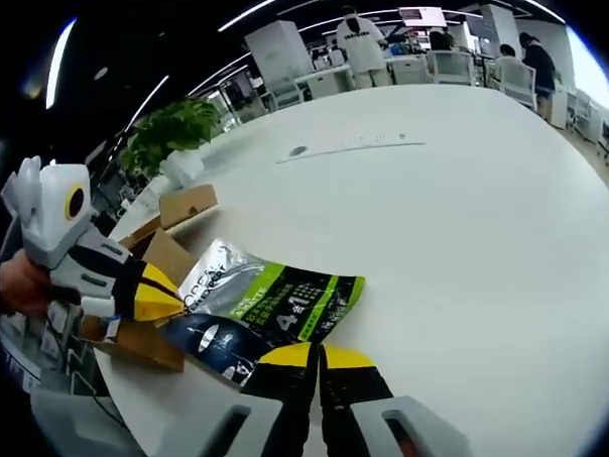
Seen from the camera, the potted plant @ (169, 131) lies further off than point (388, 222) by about 31 centimetres.
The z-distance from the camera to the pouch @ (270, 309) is 14 centimetres.
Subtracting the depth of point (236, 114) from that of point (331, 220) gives -425 centimetres.
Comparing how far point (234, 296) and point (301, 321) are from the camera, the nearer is point (301, 321).
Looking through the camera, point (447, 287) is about 14 centimetres away.
